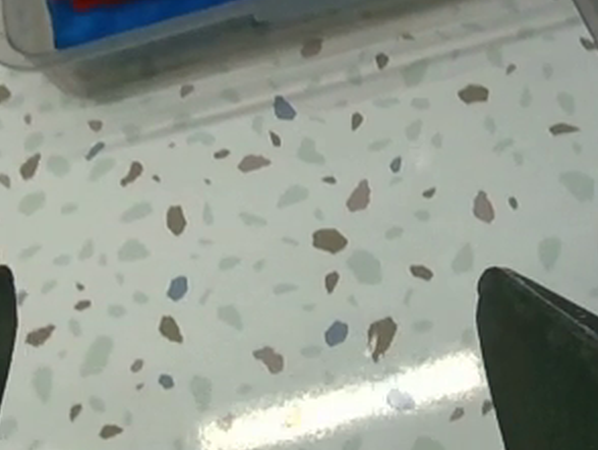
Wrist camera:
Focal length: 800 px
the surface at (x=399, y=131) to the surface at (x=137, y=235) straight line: 180 millimetres.
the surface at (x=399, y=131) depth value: 516 millimetres.
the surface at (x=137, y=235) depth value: 506 millimetres.
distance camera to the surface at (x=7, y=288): 144 millimetres.
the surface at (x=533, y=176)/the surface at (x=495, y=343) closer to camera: The surface at (x=495, y=343).
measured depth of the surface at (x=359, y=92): 530 millimetres.
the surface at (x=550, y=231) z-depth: 480 millimetres.
